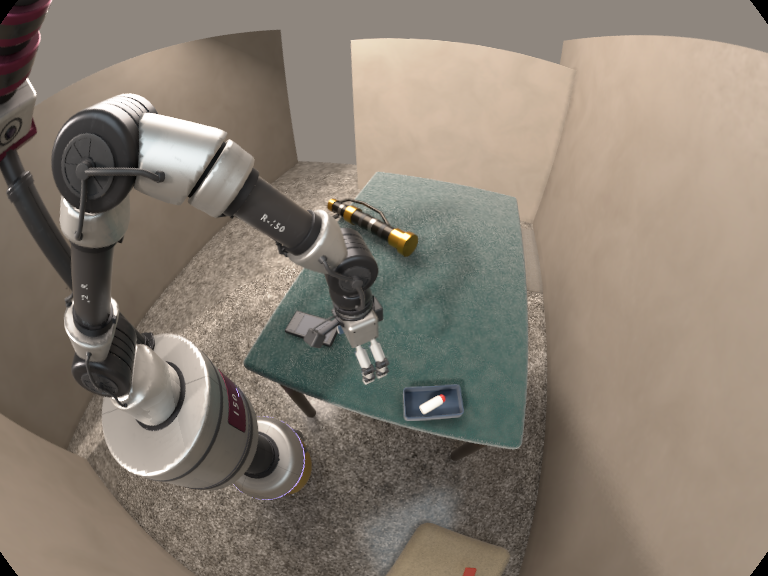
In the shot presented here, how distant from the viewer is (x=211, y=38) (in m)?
1.45

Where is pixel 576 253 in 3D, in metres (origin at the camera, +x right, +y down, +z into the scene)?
(1.186, -0.213, 1.441)

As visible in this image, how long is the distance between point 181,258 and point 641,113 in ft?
11.06

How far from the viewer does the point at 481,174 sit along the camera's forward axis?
2393 millimetres

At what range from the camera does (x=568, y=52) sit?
1.46m

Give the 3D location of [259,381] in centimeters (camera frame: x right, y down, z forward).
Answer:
(-74.0, 55.6, 149.4)

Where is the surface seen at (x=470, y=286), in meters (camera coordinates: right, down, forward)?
(0.326, -0.006, 1.026)

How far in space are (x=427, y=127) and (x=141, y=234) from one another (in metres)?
2.60

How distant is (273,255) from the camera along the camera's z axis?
223.1 centimetres

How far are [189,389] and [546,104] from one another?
8.977 ft

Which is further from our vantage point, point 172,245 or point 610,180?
point 172,245

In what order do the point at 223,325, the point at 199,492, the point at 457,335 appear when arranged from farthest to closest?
the point at 223,325
the point at 199,492
the point at 457,335

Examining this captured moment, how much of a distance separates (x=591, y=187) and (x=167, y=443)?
209.6 cm

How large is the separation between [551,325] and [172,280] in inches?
121.30

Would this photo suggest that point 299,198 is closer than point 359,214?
No

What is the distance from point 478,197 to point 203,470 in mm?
1659

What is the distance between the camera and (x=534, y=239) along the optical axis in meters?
2.38

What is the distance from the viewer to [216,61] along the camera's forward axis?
1644 millimetres

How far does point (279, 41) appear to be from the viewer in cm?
222.2

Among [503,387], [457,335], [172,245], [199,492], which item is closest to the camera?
[503,387]

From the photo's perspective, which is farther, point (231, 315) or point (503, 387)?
point (231, 315)

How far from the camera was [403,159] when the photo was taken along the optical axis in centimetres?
253.6

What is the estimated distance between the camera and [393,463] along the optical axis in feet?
3.97
